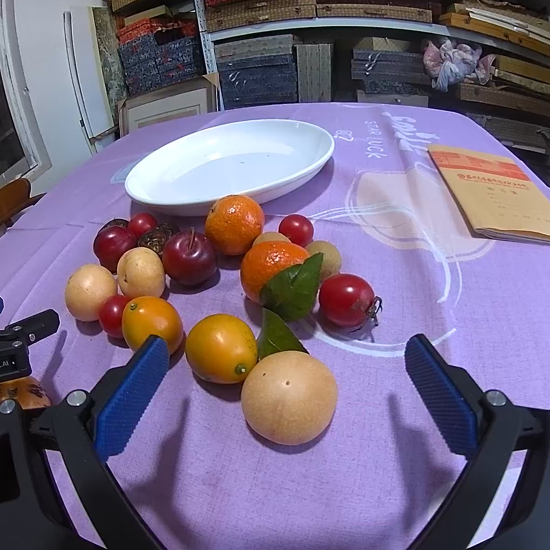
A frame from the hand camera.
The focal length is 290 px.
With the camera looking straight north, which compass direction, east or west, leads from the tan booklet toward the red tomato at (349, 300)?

west

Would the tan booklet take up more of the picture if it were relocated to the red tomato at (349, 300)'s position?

yes

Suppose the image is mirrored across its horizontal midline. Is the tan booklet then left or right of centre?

right

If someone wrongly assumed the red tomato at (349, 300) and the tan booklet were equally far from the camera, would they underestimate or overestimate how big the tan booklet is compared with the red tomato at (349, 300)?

underestimate

